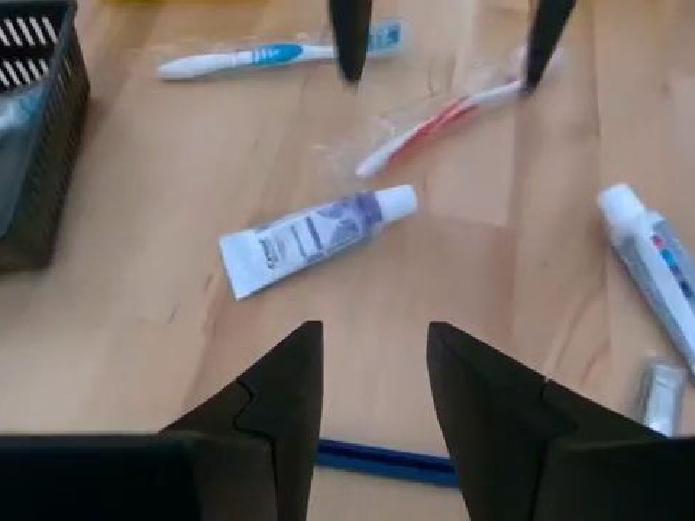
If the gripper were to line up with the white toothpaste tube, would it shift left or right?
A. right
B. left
B.
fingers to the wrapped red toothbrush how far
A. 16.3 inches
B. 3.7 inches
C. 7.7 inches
C.
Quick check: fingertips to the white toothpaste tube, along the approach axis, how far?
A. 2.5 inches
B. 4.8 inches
B.
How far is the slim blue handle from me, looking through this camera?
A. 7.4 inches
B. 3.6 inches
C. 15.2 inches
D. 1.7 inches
A.
